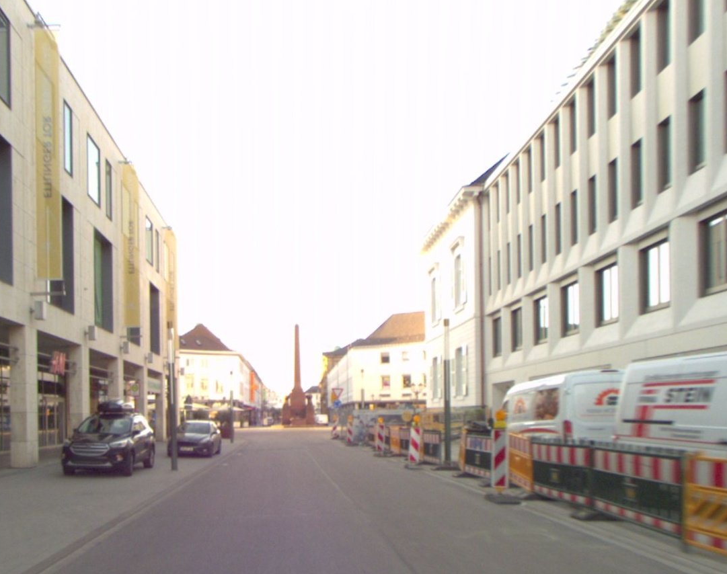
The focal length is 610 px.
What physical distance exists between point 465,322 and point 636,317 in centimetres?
1553

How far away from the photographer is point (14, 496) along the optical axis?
1120cm

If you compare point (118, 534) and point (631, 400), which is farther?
point (631, 400)

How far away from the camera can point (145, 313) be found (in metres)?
32.1

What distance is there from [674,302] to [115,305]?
68.4 ft

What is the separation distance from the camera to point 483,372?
32674mm

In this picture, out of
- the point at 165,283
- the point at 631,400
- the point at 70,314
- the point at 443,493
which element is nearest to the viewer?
the point at 631,400

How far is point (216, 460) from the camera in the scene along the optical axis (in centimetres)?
2254

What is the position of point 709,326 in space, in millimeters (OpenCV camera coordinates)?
(8066, 1154, 16377)

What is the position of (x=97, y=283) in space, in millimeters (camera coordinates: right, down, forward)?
(-11858, -216, 26207)

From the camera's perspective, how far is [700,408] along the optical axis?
9.46 metres

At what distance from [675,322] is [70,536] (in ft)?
52.1

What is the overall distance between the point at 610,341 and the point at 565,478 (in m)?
12.2

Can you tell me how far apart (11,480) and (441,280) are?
30798 mm

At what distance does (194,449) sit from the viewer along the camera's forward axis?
22.2m

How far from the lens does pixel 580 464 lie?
361 inches

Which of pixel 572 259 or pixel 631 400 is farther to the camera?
pixel 572 259

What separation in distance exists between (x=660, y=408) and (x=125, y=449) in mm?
11668

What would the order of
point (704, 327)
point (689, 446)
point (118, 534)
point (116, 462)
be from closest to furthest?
point (118, 534) < point (689, 446) < point (116, 462) < point (704, 327)

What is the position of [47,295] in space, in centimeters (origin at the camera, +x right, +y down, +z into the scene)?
(-947, 15, 1734)

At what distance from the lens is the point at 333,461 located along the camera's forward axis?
21053mm

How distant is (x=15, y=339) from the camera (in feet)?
54.6

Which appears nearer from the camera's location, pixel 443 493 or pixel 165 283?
pixel 443 493
